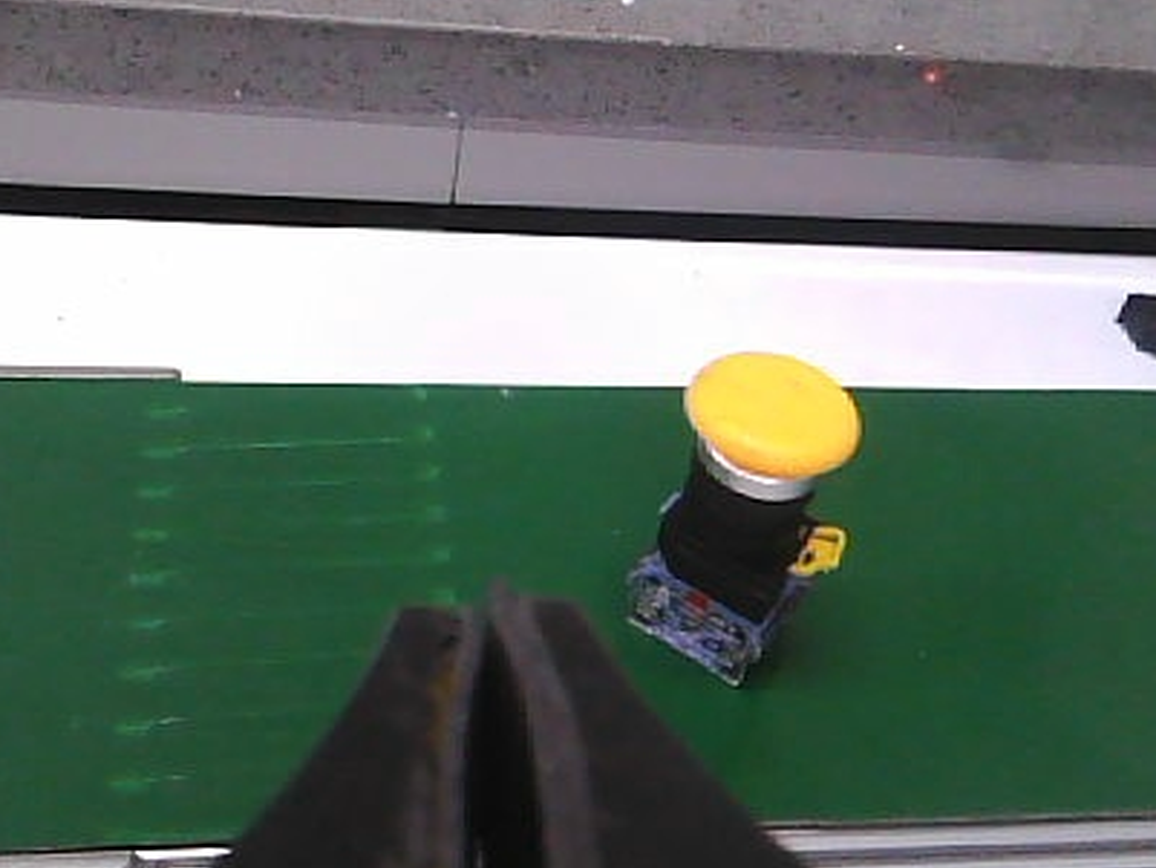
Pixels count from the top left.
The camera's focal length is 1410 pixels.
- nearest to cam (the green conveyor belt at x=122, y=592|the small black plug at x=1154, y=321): green conveyor belt
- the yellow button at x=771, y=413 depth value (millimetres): 305
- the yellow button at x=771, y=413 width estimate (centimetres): 4
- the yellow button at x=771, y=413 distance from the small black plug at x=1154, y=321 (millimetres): 352
